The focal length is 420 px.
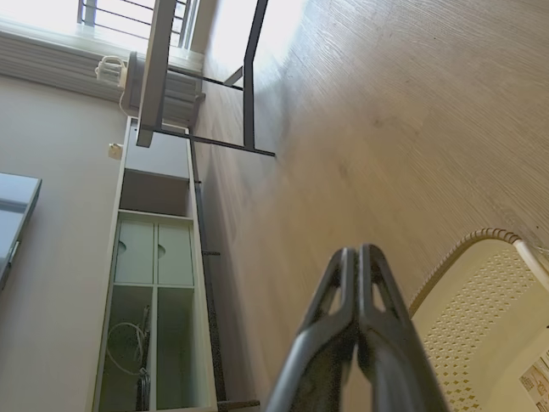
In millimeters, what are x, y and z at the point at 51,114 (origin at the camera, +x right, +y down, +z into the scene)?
(-1535, -646, 3203)

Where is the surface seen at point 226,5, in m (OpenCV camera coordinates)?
(-0.340, -1.435, 3.040)

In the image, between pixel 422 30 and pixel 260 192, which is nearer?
pixel 422 30

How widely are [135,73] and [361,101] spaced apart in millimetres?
2531

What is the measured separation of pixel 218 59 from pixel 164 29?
179.0 centimetres

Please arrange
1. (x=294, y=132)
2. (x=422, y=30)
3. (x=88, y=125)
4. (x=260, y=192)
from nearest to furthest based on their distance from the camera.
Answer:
(x=422, y=30) → (x=294, y=132) → (x=260, y=192) → (x=88, y=125)

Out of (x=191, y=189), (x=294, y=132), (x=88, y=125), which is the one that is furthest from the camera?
(x=88, y=125)

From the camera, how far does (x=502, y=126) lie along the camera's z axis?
1.896 feet

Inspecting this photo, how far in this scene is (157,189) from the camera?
7.662 ft

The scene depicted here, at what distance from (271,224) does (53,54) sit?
2704 millimetres

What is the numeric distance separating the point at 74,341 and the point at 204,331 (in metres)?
0.63

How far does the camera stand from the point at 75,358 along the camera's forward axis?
1.83 metres

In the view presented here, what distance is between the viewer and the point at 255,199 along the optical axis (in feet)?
5.78

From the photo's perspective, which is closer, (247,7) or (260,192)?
(260,192)

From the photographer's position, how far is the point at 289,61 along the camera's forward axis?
1.59 metres

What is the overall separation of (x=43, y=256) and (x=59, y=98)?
66.39 inches

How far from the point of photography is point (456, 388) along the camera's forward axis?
0.52m

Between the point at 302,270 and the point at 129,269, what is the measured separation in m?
0.83

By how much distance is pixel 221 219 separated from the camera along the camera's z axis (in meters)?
2.27

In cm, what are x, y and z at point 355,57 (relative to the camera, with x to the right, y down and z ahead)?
(21.3, -39.2, 106.9)

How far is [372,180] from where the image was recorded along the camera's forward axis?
0.92m

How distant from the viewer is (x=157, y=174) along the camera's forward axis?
228.9 centimetres
